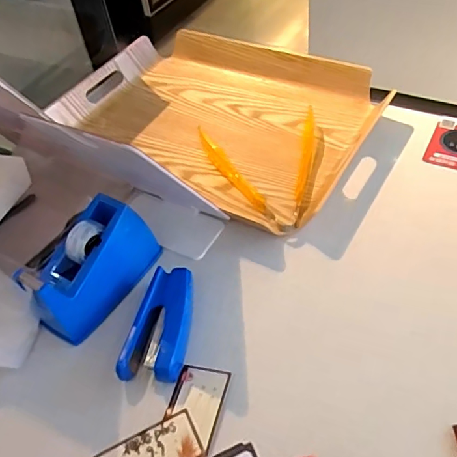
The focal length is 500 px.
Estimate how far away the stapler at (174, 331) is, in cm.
49.2
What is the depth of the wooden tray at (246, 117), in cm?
69.4
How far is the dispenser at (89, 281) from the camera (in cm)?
50.9
